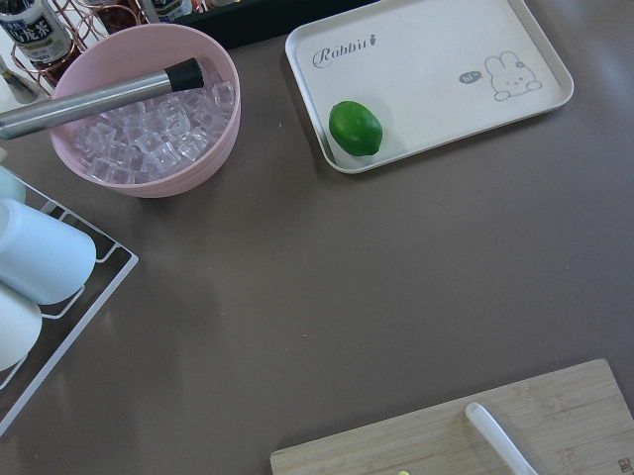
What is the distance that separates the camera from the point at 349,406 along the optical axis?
451 mm

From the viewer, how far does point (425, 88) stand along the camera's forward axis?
0.565m

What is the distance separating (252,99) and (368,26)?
183 millimetres

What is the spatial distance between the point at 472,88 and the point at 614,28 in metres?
0.207

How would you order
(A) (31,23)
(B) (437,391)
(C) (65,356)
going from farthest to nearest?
(A) (31,23) → (C) (65,356) → (B) (437,391)

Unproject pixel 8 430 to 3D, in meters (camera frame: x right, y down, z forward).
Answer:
(-0.314, 0.194, 0.464)

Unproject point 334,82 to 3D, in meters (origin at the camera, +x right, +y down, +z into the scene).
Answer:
(0.021, -0.198, 0.578)

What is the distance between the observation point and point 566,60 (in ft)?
1.861

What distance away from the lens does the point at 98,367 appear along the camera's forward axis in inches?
18.91

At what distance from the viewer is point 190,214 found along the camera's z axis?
53.2cm

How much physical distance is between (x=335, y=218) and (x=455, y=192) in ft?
0.453

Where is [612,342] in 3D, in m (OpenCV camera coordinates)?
(0.291, 0.102, 0.453)

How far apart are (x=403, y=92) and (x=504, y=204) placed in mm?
183

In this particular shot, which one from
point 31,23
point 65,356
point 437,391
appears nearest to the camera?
point 437,391

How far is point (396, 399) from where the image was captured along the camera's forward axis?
17.71 inches

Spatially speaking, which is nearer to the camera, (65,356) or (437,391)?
(437,391)

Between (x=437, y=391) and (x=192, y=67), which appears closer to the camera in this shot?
(x=437, y=391)

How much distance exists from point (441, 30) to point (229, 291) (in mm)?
425

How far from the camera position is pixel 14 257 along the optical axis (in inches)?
14.63

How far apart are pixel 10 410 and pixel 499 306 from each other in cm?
51.3

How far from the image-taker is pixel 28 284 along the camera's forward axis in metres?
0.394

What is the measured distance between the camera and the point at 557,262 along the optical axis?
19.07 inches
